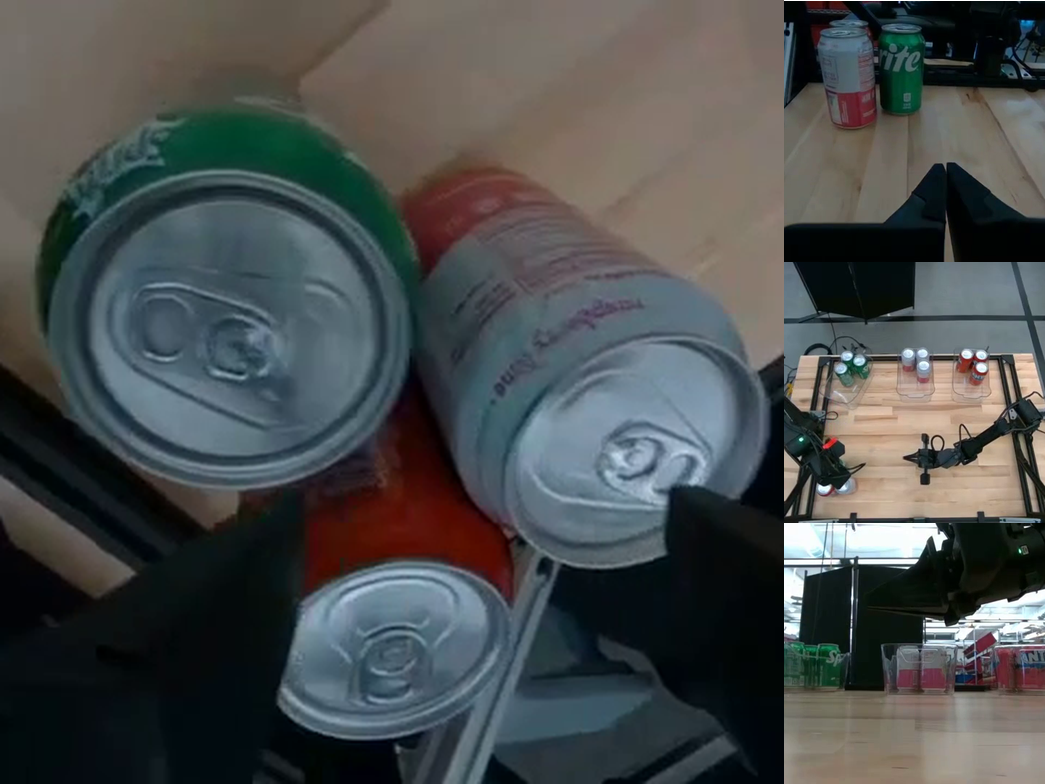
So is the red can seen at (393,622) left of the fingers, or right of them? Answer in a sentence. That's left.
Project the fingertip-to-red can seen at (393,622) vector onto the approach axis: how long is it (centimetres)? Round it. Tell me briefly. 3 centimetres ahead.
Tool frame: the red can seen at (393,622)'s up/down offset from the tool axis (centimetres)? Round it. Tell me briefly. A correction of 4 centimetres down.
